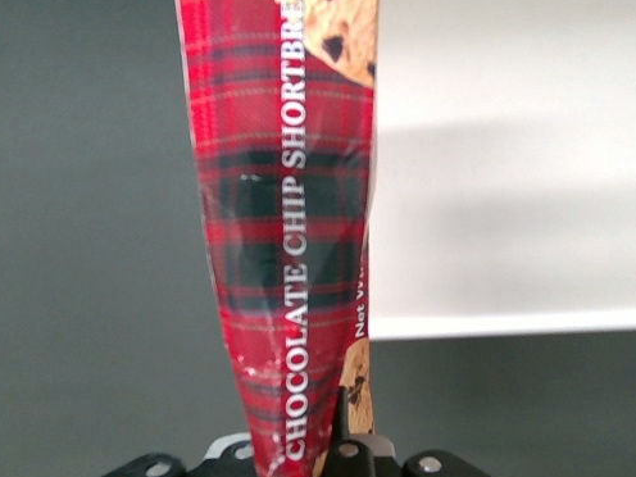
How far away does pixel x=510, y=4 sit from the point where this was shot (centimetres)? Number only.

33.2

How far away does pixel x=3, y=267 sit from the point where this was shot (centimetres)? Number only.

45.2

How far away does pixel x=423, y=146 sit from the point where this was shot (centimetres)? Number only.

36.3

